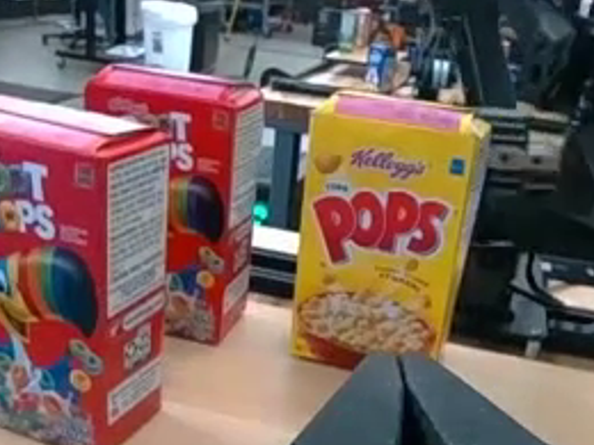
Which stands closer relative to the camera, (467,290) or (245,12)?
(467,290)

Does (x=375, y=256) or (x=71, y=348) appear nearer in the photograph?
(x=71, y=348)

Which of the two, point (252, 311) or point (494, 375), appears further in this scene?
point (252, 311)

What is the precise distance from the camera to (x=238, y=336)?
0.380 m

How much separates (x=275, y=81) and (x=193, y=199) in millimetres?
1696

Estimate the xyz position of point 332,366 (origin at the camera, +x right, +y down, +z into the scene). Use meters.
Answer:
(0.018, 0.071, 0.359)

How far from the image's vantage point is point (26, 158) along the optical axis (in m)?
0.251

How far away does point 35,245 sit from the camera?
26.1cm

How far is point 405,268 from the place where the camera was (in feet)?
1.090

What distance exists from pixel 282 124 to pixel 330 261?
5.234 feet

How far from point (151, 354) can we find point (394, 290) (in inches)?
4.43

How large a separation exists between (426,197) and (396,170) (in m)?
0.018

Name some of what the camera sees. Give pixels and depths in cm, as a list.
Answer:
- yellow box [389,227]: 33.0 cm

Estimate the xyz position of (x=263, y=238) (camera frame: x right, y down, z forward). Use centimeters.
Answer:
(-3.7, 1.9, 85.6)

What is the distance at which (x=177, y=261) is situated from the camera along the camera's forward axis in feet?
1.180

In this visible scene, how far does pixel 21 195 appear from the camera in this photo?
0.257 m

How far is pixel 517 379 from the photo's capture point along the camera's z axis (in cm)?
36.2

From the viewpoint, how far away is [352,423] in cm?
7.9
